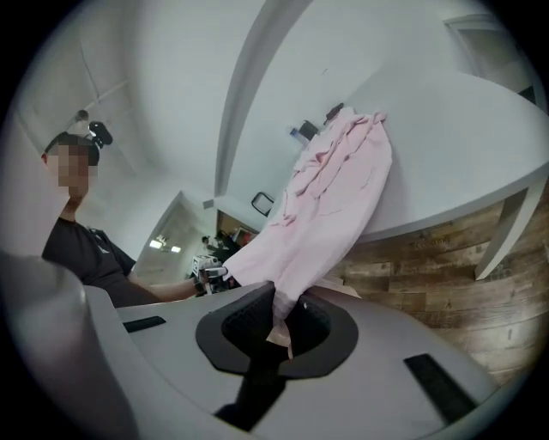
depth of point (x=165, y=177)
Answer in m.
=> Roughly 1.975 m from the viewpoint.
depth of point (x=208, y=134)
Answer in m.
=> Roughly 1.065 m from the viewpoint.
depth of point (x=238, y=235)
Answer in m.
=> Roughly 3.729 m from the viewpoint.
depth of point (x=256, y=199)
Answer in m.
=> Roughly 2.074 m from the viewpoint.
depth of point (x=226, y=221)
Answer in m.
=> Roughly 3.644 m from the viewpoint.
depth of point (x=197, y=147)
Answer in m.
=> Roughly 1.256 m from the viewpoint.
